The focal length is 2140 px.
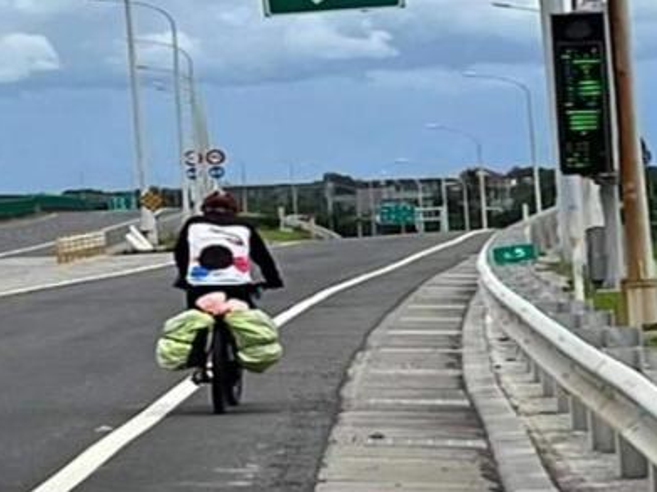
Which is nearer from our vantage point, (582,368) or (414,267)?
(582,368)

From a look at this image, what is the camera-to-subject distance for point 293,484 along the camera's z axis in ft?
37.8

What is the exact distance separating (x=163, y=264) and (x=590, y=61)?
2784 centimetres

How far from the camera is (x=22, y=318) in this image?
2854 cm

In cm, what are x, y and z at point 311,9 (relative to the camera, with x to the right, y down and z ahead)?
(-28, -391, 3529)

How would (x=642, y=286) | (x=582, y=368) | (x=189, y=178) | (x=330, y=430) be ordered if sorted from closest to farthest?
(x=582, y=368), (x=330, y=430), (x=642, y=286), (x=189, y=178)

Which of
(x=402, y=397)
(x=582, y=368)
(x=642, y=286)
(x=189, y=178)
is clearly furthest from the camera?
(x=189, y=178)

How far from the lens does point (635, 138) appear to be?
80.6ft

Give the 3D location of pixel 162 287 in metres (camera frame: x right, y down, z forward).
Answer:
(-2.89, 0.73, 37.17)

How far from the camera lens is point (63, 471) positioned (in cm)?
1211

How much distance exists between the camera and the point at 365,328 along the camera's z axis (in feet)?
85.1

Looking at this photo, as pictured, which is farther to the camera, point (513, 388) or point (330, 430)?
point (513, 388)

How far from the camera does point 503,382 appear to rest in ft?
58.7

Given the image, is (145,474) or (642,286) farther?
(642,286)

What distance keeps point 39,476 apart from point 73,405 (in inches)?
169

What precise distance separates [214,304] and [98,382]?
3.19 metres

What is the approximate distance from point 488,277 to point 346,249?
1629 inches

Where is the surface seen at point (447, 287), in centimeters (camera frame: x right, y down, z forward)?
(202, 71, 3621)

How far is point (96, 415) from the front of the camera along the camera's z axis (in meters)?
15.4

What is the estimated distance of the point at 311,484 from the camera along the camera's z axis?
11.5 meters

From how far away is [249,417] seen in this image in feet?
49.6

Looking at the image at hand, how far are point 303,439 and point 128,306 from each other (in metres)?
17.6

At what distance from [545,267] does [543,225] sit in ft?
40.2
